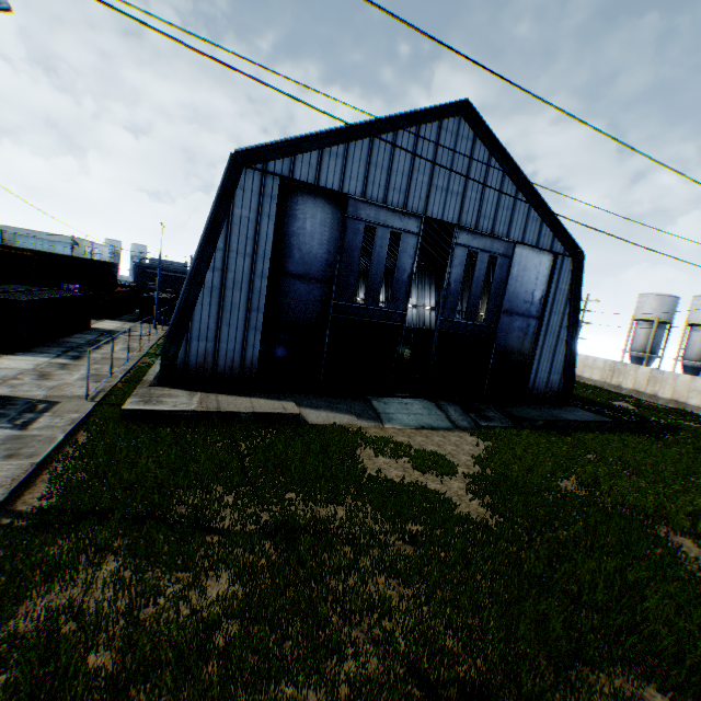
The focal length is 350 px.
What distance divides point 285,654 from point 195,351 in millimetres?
13772

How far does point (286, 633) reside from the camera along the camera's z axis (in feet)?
19.7

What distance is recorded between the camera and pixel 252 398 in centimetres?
1669

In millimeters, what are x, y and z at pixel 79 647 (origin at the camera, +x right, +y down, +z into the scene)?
(-3934, 4315, 5086)

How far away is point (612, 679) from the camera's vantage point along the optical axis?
6.25 m

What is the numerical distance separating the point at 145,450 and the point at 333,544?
6865 mm

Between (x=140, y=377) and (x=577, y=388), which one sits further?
(x=577, y=388)

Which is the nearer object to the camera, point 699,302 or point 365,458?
point 365,458

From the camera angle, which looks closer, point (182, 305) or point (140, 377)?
point (182, 305)

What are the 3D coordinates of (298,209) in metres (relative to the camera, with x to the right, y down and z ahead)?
(-2.65, -7.16, 17.83)

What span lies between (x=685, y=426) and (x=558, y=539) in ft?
89.2

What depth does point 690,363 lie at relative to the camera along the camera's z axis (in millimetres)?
39938

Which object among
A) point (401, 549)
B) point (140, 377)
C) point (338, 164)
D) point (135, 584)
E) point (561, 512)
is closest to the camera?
point (135, 584)

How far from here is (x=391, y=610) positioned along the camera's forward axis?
22.0 feet

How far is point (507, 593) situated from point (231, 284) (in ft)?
50.9

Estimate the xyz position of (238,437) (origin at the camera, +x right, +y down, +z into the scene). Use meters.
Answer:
(-4.16, 3.23, 13.00)

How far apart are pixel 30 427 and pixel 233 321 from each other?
844cm

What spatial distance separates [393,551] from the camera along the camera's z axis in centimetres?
818

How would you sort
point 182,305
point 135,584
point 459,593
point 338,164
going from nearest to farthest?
point 135,584, point 459,593, point 182,305, point 338,164

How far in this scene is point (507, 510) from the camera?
10.9 metres

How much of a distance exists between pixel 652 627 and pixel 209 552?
9.31 metres

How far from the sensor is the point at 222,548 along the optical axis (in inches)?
309

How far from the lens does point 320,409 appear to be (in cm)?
1734
